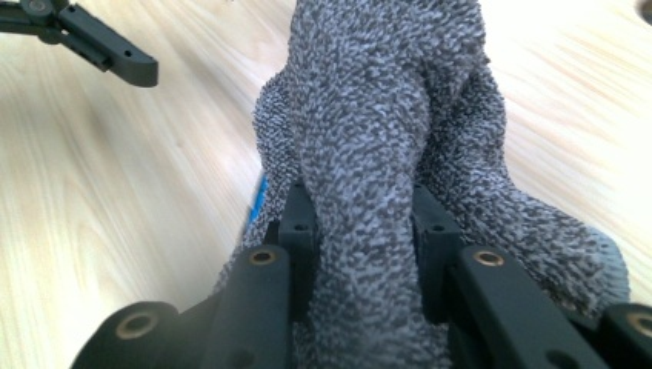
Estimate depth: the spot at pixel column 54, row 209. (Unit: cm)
22.5 cm.
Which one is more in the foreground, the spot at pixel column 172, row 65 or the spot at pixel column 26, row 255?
The spot at pixel column 26, row 255.
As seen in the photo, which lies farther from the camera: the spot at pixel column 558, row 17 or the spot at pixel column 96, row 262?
The spot at pixel column 558, row 17.
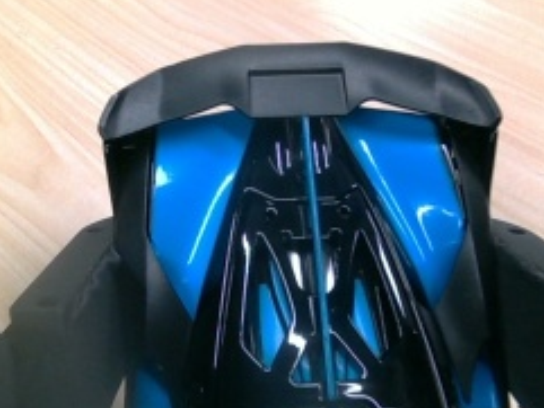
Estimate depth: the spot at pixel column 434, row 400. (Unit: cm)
7.3 cm.
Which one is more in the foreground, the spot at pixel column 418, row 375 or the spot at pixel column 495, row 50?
The spot at pixel column 418, row 375.
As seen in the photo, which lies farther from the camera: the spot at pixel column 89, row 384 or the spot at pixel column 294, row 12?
The spot at pixel column 294, row 12.
